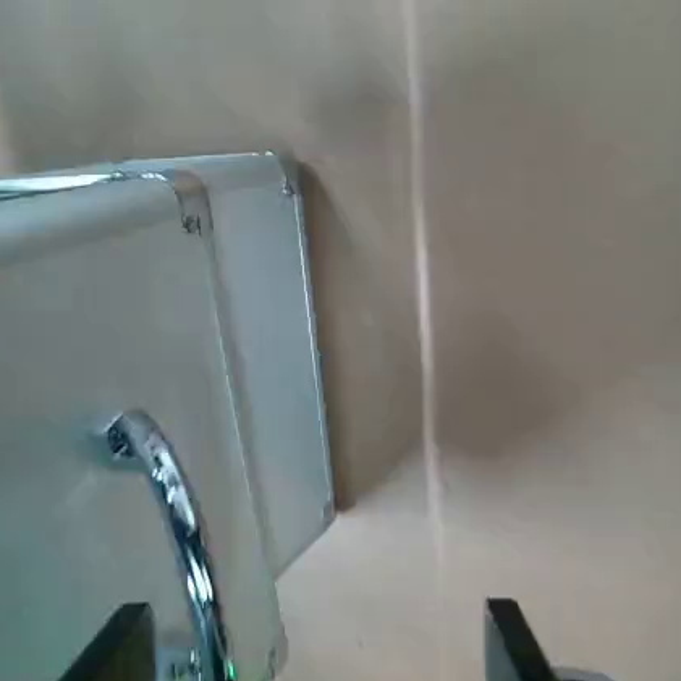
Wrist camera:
Query: In the direction the gripper is pointing, how far off is the handle at pixel (x=135, y=440)?
Result: Projected onto the approach axis, the distance from the fingertips to the handle at pixel (x=135, y=440) comes to 9.3 centimeters.
Query: Please state the horizontal and vertical adjustment that aligns the gripper's axis with the handle at pixel (x=135, y=440).
Result: For the TCP to aim directly at the handle at pixel (x=135, y=440), the required in-plane correction is 7.9 centimeters left and 2.4 centimeters up.
